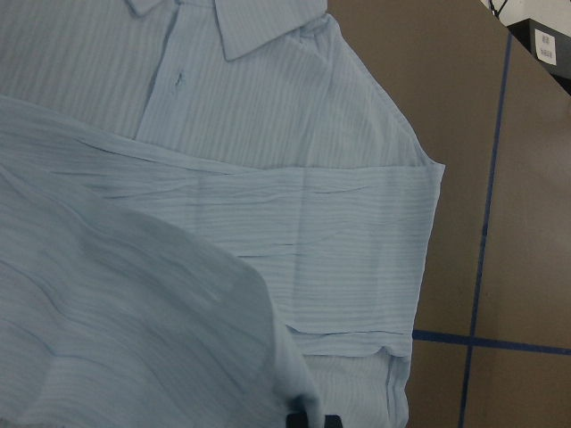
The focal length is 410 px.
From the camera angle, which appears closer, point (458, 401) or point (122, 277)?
point (122, 277)

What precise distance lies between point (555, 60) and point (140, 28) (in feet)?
2.491

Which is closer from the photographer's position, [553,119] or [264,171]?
[264,171]

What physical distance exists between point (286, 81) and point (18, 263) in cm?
21.8

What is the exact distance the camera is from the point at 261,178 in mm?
304

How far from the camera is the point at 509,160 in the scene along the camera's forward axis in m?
0.541

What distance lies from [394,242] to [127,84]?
26.3cm

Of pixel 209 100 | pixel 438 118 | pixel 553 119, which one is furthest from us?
pixel 553 119

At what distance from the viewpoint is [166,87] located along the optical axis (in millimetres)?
263

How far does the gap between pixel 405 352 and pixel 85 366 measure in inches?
10.55

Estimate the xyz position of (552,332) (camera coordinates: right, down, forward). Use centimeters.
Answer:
(39.6, 17.2, 61.4)

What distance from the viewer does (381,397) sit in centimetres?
37.5

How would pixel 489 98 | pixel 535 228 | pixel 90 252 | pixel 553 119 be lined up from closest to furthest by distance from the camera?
1. pixel 90 252
2. pixel 489 98
3. pixel 535 228
4. pixel 553 119

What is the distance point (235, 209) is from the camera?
29.1 cm

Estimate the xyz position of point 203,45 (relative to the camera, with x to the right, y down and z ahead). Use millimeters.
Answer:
(-55, -116, 280)

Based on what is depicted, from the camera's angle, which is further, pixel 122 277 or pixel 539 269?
pixel 539 269

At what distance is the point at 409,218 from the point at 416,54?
0.170 metres

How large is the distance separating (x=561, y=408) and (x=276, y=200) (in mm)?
620

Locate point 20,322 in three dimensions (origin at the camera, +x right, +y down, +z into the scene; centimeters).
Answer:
(-13.6, 5.4, 21.1)

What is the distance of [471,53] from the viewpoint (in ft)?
1.610

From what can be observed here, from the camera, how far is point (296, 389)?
17.8 cm

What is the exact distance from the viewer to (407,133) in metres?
0.412

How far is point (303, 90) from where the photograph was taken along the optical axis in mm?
332
